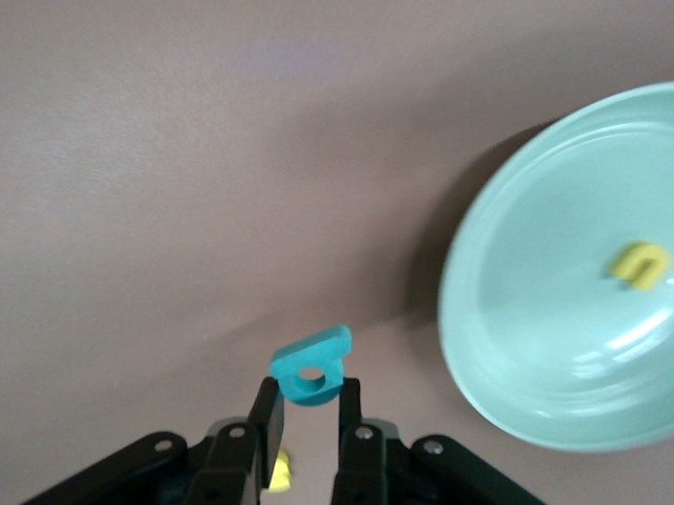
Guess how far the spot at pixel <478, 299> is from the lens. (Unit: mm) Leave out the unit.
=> 221
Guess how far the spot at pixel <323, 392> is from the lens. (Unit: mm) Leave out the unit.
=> 148
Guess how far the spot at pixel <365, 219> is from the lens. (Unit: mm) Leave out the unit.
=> 209
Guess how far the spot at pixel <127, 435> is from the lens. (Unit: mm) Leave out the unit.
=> 244
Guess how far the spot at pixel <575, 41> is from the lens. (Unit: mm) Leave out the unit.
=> 188
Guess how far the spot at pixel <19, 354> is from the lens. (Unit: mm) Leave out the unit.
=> 223
